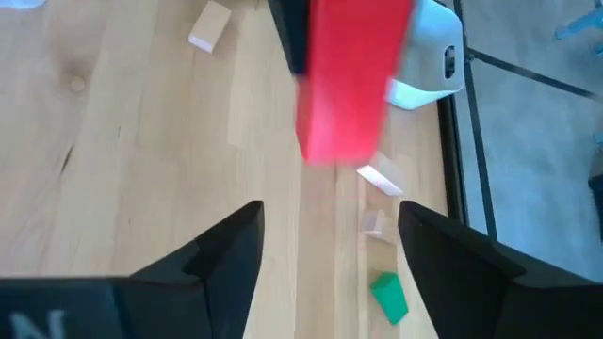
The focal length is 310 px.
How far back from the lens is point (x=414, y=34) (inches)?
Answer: 19.4in
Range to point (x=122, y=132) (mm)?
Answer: 312mm
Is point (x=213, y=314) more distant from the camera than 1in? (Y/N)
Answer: Y
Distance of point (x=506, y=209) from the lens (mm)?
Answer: 1787mm
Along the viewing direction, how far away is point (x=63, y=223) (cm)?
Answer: 27.4cm
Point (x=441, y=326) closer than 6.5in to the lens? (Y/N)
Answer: Y
